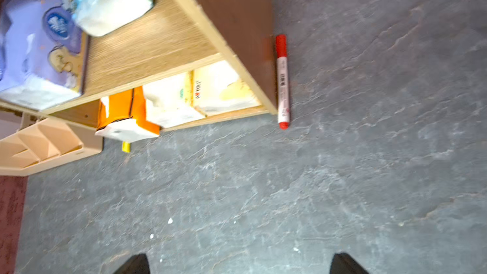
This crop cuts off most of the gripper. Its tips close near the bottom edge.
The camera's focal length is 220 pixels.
Q1. The purple tissue pack near column 35, row 70 is to the right of the end effector, true? Answer in JSON.
A1. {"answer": false}

Q2. how far do the fingers have to go forward to get to the pale yellow tissue pack near column 223, row 93
[millimetres] Answer in JSON.
A2. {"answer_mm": 256}

Q3. Depth reading at the purple tissue pack near column 35, row 70? [millimetres] Answer in JSON.
A3. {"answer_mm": 242}

Q4. Which direction, left or right, aligns the end effector with the pale yellow tissue pack near column 223, row 93? Answer in JSON.
A4. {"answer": "left"}

